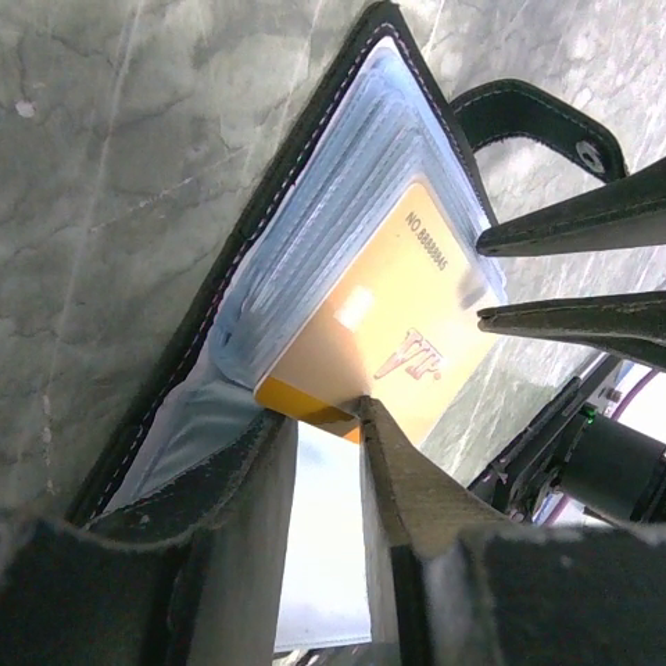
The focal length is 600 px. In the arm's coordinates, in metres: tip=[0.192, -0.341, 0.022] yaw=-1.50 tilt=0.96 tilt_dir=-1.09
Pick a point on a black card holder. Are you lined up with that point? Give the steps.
Black card holder: at (505, 110)
Spot straight below the gripper: (326, 406)
Error right in the image ≈ 0.066 m
Error up in the image ≈ 0.062 m
Image right, in the arm's axes = (cos(yaw), sin(yaw)) = (cos(-1.50), sin(-1.50)) = (0.071, -0.997)
Image up, in the arm's axes = (-sin(yaw), cos(yaw)) = (0.997, 0.071)
Move = error right * image right + error up * image up = 0.066 * (0.071, -0.997) + 0.062 * (0.997, 0.071) = (0.067, -0.061) m
Goal = tip + move = (0.192, -0.341) + (0.067, -0.061) = (0.259, -0.402) m
Length of the move = sqrt(0.067^2 + (-0.061)^2) = 0.091 m
Lined up (within 0.02 m)? 0.091 >= 0.02, so no
